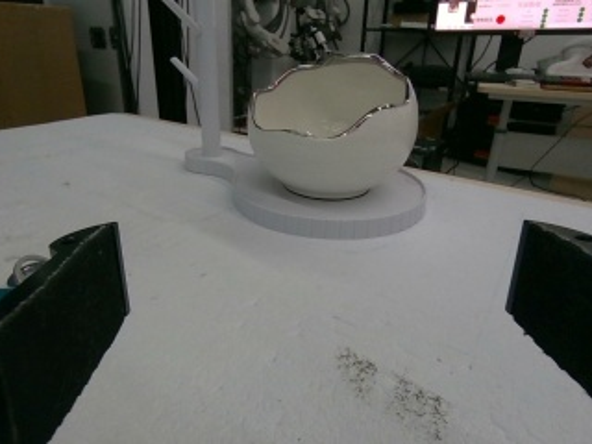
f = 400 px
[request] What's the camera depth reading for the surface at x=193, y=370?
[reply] 0.17 metres.
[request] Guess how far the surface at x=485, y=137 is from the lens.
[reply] 2.67 metres.
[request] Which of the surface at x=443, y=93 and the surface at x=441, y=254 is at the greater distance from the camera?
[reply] The surface at x=443, y=93.
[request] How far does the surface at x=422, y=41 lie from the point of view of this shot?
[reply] 3.11 metres.
